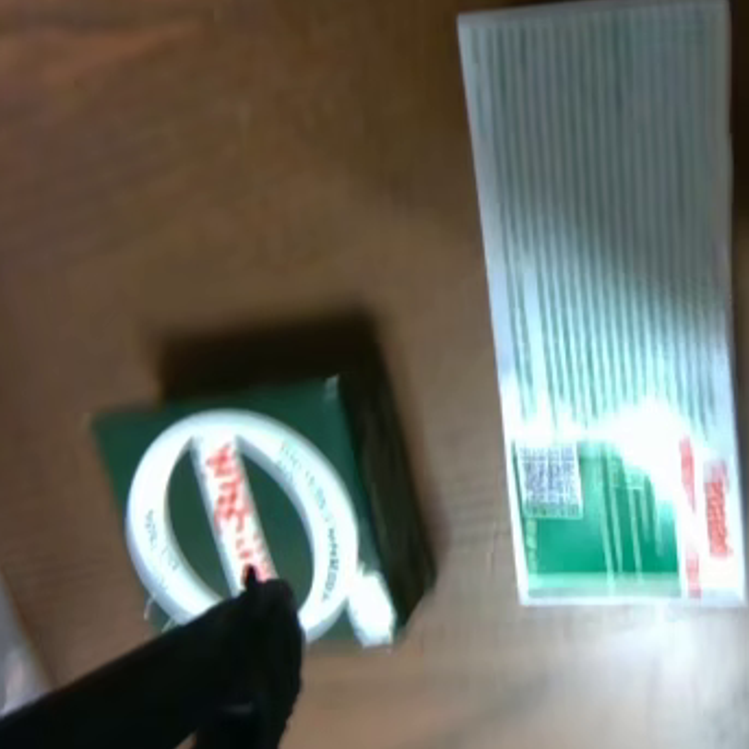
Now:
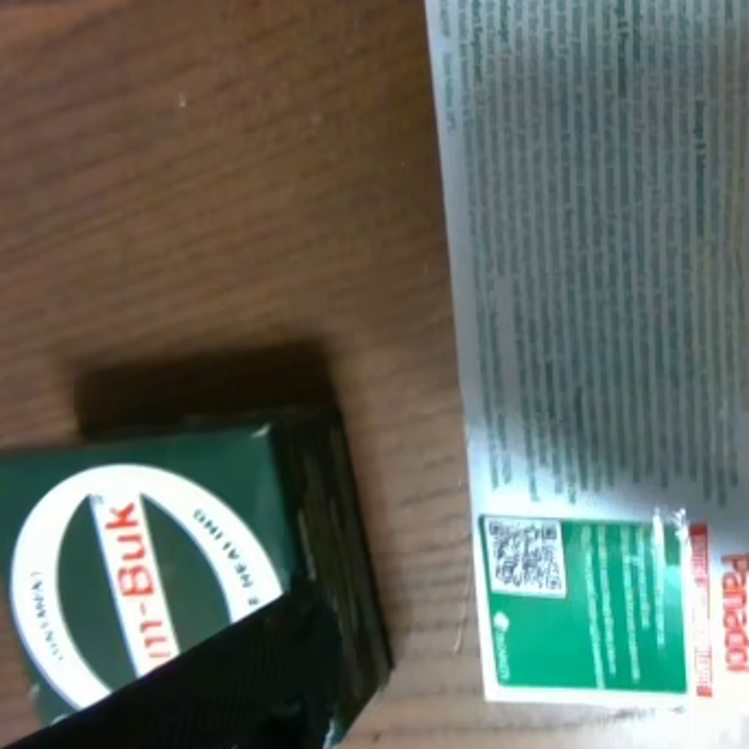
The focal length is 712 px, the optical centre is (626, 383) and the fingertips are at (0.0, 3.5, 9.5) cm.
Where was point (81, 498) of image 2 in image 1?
[186, 440]
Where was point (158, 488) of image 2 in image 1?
[249, 428]
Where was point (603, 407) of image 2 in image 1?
[609, 350]
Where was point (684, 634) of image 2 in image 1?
[676, 536]
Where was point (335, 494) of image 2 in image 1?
[386, 440]
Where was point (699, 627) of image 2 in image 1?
[688, 530]
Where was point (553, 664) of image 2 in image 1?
[572, 565]
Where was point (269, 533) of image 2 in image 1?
[342, 464]
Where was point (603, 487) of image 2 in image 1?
[609, 414]
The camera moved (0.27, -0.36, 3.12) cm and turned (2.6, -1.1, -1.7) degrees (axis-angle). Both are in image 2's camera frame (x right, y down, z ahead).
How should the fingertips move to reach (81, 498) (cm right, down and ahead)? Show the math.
Match in image 1: (186, 440)
Lens distortion: small
With the camera's turn undone = (186, 440) rotated by (-2.6, 1.1, 1.7) degrees = (201, 459)
Shift in x = 201 - 81 = 120 px
Pixels from centre = 201 - 626 = -425 px
Depth = (focal length * move right - pixels from centre * move ahead) / shift = (712 * 0.27 - (-425) * 3.12) / 120 = (192.24 - (-1326)) / 120 = 1518.24 / 120 = 12.7 cm
Right of the camera ≈ -9.9 cm
Down from the camera ≈ 2.1 cm
Offset = (right, down, depth) - fingertips = (-9.9, 2.1, 12.7) - (0.0, 3.5, 9.5) = (-9.9, -1.4, 3.2) cm
If I closed now, would that point be between the fingertips? no
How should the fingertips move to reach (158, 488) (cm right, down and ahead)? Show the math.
Match in image 1: (249, 428)
Lens distortion: small
With the camera's turn undone = (249, 428) rotated by (-2.6, 1.1, 1.7) degrees = (263, 449)
Shift in x = 263 - 158 = 105 px
Pixels from centre = 263 - 626 = -363 px
Depth = (focal length * move right - pixels from centre * move ahead) / shift = (712 * 0.27 - (-363) * 3.12) / 105 = (192.24 - (-1132.56)) / 105 = 1324.8 / 105 = 12.6 cm
Right of the camera = (x - centre x) * depth / focal length = (158 - 626) * 12.6 / 712 = -8.3 cm
Down from the camera = (y - centre y) * depth / focal length = (488 - 383) * 12.6 / 712 = 1.9 cm
Offset = (right, down, depth) - fingertips = (-8.3, 1.9, 12.6) - (0.0, 3.5, 9.5) = (-8.3, -1.6, 3.1) cm
If I closed now, would that point be between the fingertips? no
